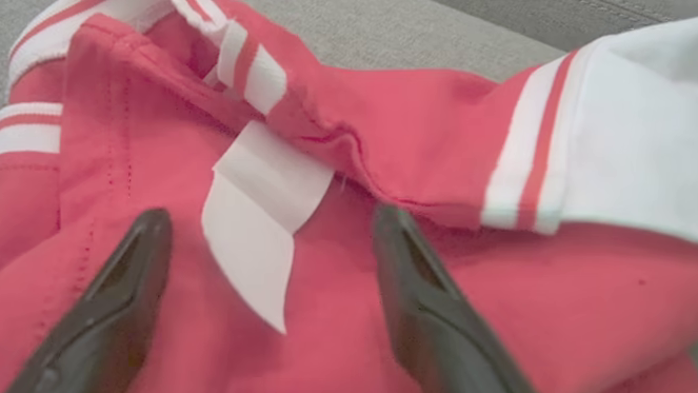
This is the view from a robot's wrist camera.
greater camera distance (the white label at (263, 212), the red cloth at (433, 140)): The red cloth.
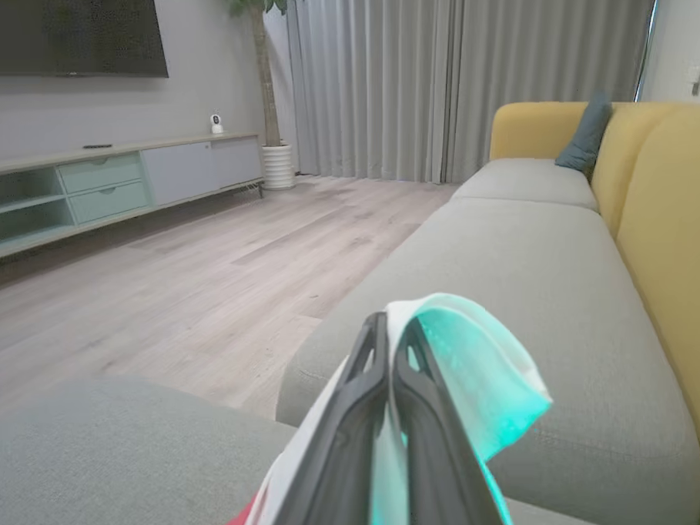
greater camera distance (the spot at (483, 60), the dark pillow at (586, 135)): The spot at (483, 60).
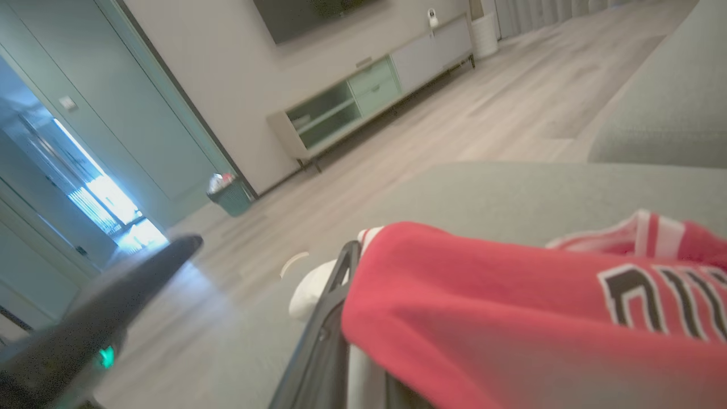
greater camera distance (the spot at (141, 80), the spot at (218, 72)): The spot at (141, 80).
